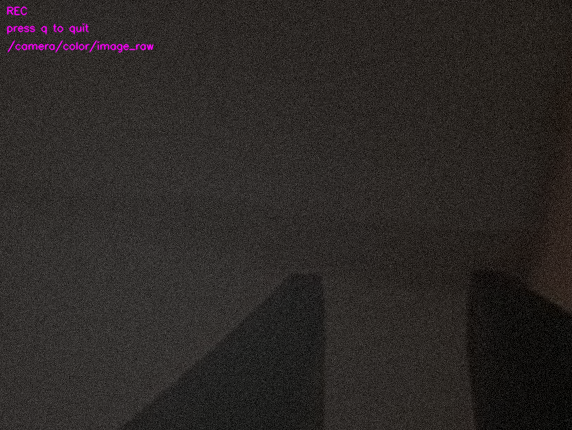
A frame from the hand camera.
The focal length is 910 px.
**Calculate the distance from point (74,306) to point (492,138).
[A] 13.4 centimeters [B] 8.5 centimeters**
B

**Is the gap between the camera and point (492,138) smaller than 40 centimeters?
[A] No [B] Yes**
B

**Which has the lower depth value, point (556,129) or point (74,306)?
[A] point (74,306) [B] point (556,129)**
B

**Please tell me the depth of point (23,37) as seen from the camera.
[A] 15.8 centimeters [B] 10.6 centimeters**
A

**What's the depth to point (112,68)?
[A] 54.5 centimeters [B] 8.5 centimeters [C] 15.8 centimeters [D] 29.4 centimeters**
C

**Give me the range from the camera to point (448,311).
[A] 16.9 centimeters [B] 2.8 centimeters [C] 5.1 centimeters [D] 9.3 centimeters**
A

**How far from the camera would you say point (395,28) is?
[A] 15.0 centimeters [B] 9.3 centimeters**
A

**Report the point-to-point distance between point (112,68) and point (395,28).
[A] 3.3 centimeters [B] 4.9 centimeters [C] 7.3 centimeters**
B

